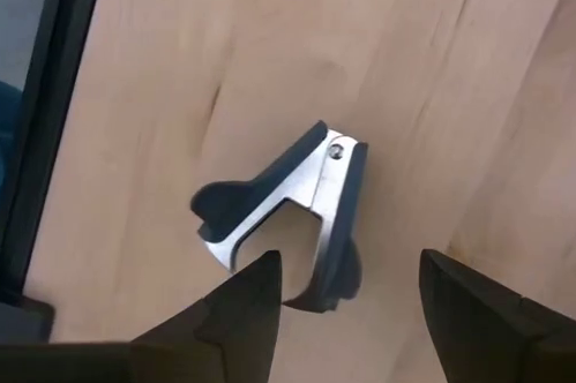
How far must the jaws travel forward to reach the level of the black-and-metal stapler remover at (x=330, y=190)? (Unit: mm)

6

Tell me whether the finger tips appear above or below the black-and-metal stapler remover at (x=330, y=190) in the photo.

below

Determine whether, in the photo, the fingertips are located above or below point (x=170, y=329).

above

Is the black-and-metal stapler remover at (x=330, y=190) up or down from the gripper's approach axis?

up

